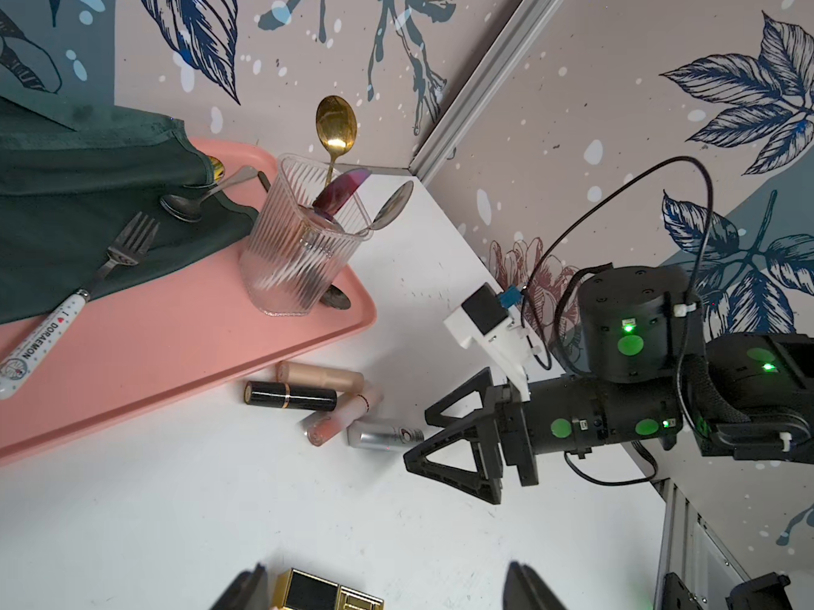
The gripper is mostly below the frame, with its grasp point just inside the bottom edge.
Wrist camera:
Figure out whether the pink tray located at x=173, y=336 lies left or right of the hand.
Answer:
Left.
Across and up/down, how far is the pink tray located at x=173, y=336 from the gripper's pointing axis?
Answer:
Left by 17.0 centimeters and down by 4.9 centimeters.
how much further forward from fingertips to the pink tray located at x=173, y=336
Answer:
About 23.6 centimeters.
